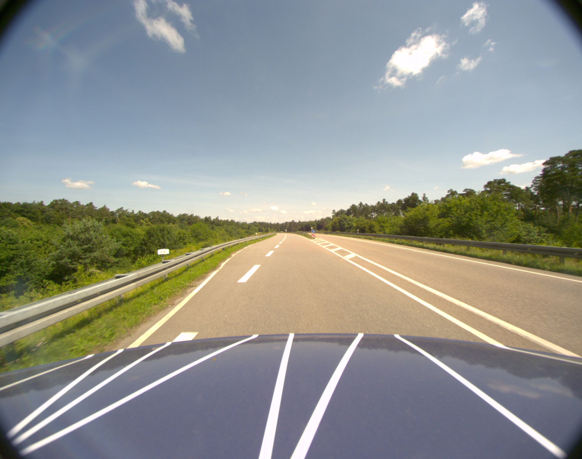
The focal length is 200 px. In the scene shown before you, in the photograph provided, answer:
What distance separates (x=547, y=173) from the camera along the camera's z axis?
1799 inches

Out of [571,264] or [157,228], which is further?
[157,228]

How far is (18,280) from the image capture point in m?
18.2

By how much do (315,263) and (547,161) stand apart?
227 ft

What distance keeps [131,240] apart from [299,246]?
115ft

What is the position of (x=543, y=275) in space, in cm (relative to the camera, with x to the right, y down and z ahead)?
(807, 140, 657)

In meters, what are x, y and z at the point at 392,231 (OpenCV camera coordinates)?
(13.00, 0.00, 26.56)

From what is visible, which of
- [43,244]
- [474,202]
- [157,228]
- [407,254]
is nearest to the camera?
[407,254]

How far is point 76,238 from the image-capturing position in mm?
24486

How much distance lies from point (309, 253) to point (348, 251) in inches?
113

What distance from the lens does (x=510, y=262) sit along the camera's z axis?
8.24m

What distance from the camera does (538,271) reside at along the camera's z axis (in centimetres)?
690

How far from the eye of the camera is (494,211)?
1725 centimetres

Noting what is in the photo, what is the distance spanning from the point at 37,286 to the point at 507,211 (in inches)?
1899

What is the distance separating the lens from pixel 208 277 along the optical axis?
24.9 ft

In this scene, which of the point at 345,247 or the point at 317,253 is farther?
the point at 345,247

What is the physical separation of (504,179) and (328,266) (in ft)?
310

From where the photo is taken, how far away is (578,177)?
41678 mm

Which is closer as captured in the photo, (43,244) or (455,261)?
(455,261)

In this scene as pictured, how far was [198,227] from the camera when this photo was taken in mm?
75677

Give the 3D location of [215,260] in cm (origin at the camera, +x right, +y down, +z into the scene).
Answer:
(-408, 153, 1088)

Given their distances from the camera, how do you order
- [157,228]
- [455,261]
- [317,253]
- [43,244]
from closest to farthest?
1. [455,261]
2. [317,253]
3. [43,244]
4. [157,228]

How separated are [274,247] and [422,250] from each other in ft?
38.6
